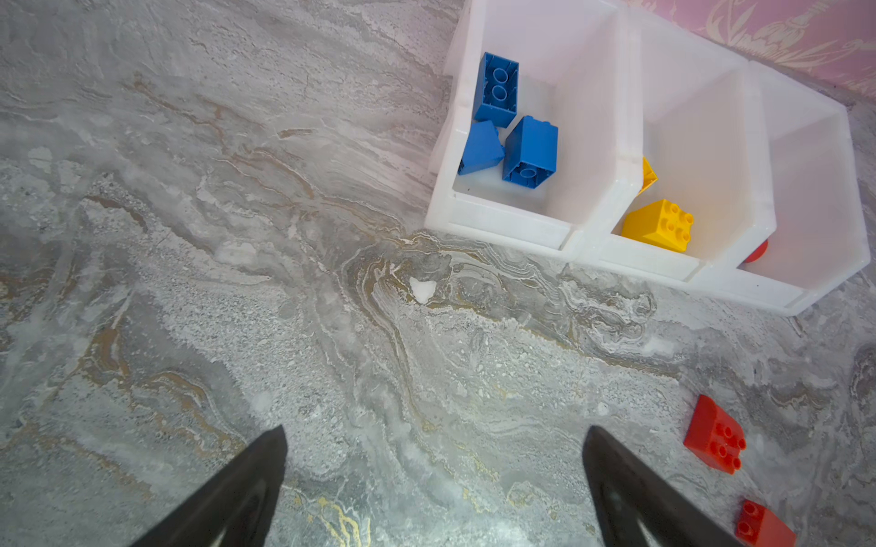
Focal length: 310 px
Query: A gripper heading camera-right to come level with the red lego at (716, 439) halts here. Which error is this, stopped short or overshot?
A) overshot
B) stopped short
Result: B
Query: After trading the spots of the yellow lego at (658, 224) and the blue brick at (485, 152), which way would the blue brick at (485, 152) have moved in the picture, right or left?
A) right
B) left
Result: A
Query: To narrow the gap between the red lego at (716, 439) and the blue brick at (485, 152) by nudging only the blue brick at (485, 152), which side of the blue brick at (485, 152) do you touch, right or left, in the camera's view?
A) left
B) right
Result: A
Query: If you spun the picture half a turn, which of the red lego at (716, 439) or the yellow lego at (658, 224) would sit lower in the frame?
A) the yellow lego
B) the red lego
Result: A
